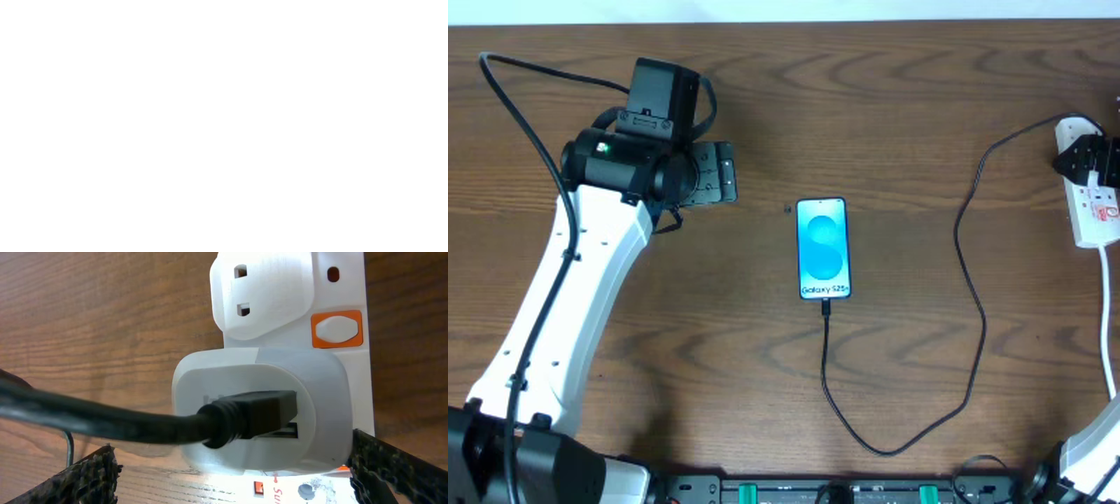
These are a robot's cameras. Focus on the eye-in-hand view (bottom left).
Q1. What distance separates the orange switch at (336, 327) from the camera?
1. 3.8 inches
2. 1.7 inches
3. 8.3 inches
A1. 1. 3.8 inches

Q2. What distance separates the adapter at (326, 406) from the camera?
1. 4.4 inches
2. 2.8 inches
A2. 2. 2.8 inches

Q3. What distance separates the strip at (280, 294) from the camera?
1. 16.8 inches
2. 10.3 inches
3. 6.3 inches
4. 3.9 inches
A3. 4. 3.9 inches

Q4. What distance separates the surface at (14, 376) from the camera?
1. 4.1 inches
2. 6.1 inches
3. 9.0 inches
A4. 3. 9.0 inches

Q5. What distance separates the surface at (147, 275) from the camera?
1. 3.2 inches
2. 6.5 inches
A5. 2. 6.5 inches

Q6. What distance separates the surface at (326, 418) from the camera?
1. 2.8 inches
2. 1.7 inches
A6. 1. 2.8 inches

